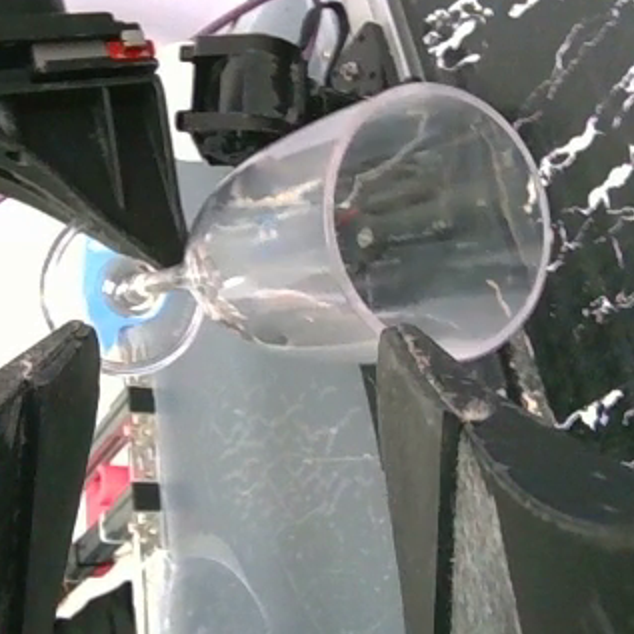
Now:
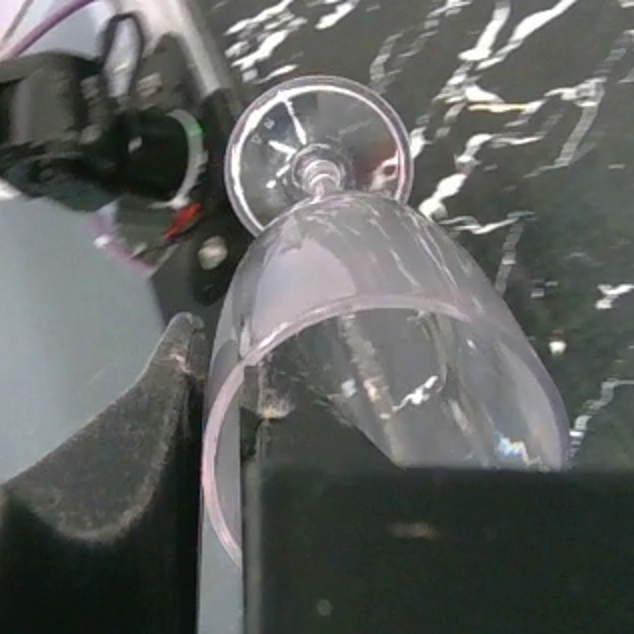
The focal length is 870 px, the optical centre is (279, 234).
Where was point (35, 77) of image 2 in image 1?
[247, 55]
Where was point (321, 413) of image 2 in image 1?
on the gripper
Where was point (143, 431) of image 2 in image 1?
on the gripper
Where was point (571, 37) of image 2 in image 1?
out of view
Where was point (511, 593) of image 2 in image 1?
on the gripper
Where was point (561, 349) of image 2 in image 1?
out of view
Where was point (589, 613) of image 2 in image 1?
on the gripper
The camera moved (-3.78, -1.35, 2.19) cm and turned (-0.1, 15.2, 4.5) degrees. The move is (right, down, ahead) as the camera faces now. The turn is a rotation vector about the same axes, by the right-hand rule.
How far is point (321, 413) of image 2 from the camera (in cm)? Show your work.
Match in image 1: it moves with the camera, so can't triangulate
Depth by eye ≈ 9.8 cm
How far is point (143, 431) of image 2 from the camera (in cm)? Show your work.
Match in image 1: it moves with the camera, so can't triangulate
Depth by eye ≈ 9.2 cm
